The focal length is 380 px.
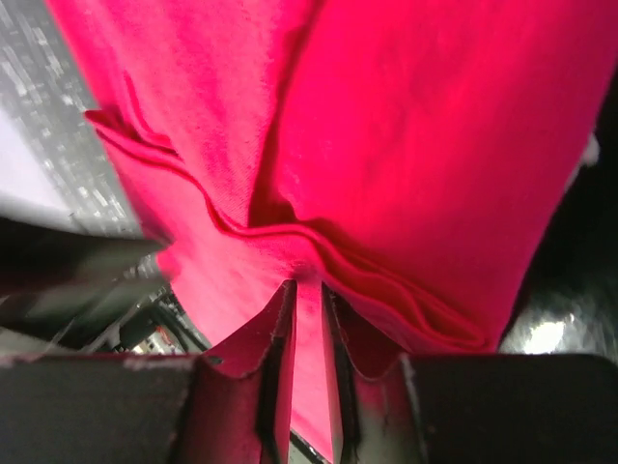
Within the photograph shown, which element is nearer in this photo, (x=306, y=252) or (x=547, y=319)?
(x=547, y=319)

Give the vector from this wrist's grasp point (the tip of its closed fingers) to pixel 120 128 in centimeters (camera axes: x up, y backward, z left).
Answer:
(7.5, -4.3, 9.7)

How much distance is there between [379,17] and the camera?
74 millimetres

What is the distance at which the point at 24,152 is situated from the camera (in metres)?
0.636

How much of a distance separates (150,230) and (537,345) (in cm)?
23.2

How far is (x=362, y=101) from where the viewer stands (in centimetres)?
8.7

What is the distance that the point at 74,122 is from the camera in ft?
1.004

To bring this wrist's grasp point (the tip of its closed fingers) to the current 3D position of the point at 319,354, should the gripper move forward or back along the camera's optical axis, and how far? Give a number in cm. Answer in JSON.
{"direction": "forward", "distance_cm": 2.7}

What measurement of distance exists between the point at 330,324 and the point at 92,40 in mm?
165

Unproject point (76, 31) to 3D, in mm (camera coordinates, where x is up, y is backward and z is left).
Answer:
(94, -171, 108)

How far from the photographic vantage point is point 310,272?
13.4cm

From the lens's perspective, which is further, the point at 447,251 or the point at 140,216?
the point at 140,216

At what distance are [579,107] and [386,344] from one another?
57mm

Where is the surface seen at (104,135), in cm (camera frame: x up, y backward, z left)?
(5.5, -20.5, 11.4)

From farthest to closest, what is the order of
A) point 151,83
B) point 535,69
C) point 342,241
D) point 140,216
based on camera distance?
point 140,216
point 151,83
point 342,241
point 535,69

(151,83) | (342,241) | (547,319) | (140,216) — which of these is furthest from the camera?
(140,216)

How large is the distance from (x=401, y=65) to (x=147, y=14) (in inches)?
3.85

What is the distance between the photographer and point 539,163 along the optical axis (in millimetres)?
70

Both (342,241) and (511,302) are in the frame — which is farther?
(342,241)

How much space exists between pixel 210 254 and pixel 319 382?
3.50 inches

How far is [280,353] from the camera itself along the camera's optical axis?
0.080m

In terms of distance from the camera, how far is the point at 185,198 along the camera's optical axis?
17.8 cm

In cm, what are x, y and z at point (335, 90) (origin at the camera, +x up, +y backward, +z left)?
(3.5, -9.0, -0.5)

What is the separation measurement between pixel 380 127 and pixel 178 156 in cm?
10.7

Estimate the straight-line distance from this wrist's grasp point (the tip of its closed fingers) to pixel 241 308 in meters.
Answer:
0.083

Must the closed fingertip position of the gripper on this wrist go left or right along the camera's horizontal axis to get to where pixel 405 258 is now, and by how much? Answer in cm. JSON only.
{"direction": "right", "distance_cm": 2.7}

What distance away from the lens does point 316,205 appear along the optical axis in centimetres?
11.7
